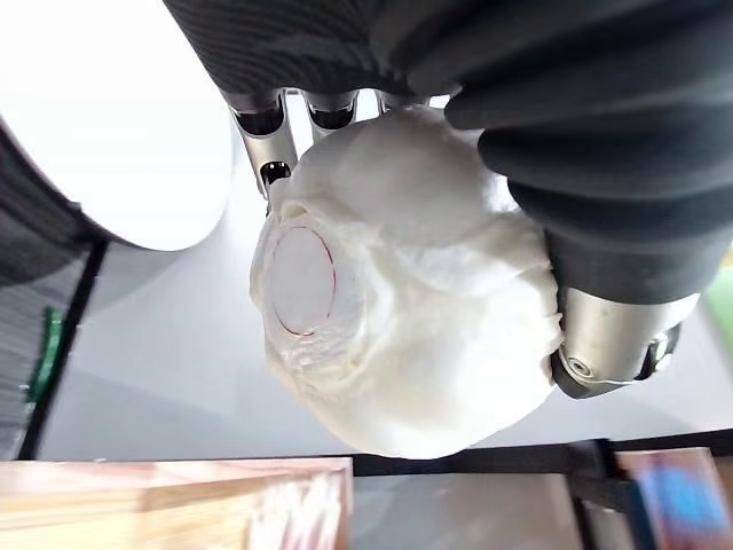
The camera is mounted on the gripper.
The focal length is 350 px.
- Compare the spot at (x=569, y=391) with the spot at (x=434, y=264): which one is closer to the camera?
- the spot at (x=434, y=264)
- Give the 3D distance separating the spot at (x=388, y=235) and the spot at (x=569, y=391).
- 0.071 m
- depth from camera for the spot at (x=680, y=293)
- 0.069 m
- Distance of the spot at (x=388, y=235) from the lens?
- 0.085 m
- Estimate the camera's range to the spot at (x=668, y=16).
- 0.038 m
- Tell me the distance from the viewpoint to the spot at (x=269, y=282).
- 0.102 m
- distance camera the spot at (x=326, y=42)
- 0.068 m
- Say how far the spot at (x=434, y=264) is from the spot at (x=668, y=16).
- 0.053 m
